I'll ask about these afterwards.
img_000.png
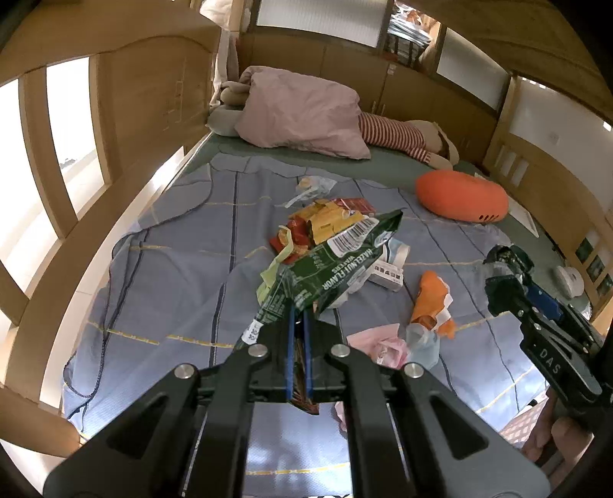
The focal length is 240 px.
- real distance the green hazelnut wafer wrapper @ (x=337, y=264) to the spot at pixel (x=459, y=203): 61.8 cm
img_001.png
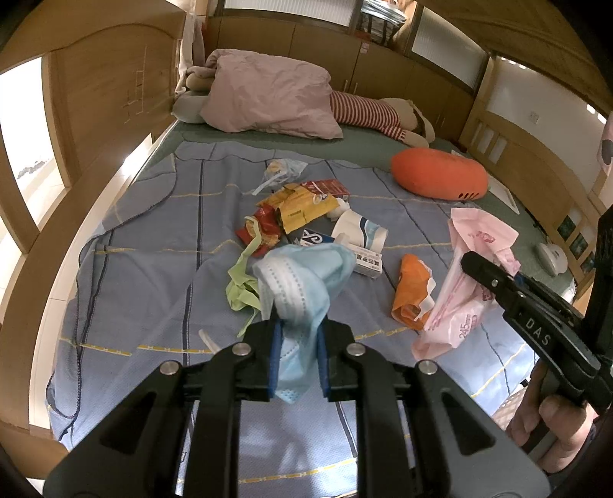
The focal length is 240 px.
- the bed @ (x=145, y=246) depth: 31.2 cm
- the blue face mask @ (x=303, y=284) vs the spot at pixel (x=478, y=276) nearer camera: The blue face mask @ (x=303, y=284)
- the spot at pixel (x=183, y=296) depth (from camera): 26.9 cm
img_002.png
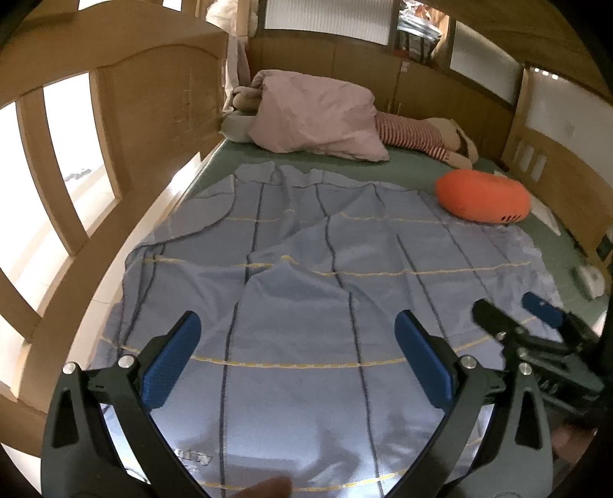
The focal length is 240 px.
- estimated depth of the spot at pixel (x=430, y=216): 52.8 cm
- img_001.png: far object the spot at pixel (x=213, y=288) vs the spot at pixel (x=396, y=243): The spot at pixel (x=396, y=243)
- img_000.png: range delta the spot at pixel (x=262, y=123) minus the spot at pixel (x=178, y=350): 45.0 cm
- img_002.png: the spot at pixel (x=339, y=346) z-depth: 27.8 cm
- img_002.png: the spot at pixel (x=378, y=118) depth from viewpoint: 87.0 cm
